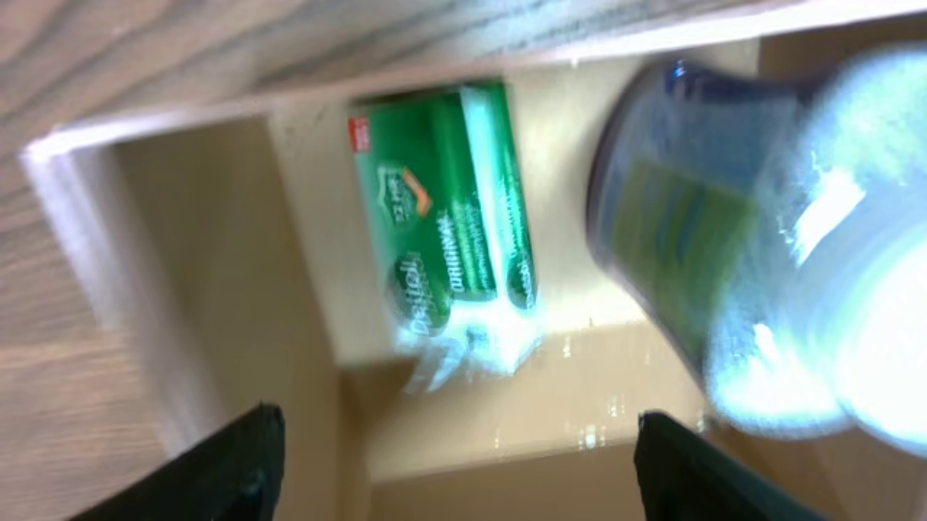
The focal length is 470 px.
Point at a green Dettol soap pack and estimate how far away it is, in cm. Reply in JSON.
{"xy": [432, 143], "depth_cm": 14.5}
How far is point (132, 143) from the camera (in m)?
0.098
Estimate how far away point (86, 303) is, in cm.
19.7
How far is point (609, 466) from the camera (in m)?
0.221
